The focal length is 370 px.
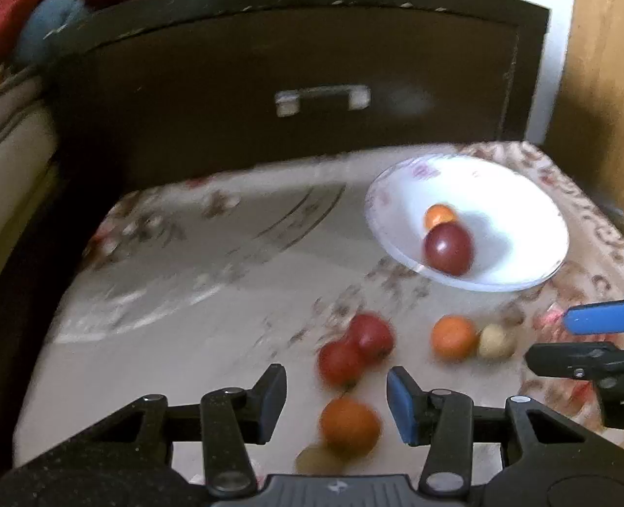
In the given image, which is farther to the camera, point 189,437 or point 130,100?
point 130,100

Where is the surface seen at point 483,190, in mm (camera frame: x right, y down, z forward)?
(163, -63, 317)

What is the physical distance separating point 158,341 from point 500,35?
0.43 meters

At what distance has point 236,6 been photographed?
0.26 metres

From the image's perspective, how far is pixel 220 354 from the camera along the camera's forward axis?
226 millimetres

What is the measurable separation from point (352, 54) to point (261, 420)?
12.60 inches

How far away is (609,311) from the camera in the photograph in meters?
0.15

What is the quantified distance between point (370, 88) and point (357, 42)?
0.166 feet

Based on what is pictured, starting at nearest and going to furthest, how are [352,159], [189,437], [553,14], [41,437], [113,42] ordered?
[189,437] → [41,437] → [113,42] → [352,159] → [553,14]

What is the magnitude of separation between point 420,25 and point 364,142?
5.49 inches

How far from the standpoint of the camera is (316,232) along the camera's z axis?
12.17 inches

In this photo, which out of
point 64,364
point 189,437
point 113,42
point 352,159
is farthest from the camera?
point 352,159

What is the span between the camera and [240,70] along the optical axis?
0.30m

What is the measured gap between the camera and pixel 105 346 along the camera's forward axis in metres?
0.23

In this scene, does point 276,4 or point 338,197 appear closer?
point 276,4

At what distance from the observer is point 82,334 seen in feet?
0.76

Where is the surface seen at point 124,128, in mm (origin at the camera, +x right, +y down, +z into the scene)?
(-186, -127, 311)

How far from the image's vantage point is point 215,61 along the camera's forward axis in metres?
0.29

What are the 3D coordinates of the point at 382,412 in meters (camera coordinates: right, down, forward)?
(0.040, 0.092, 0.193)

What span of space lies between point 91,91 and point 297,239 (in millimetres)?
251

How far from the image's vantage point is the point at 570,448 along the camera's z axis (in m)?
0.05

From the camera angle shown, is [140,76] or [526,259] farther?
[140,76]

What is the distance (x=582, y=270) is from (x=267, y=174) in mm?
312
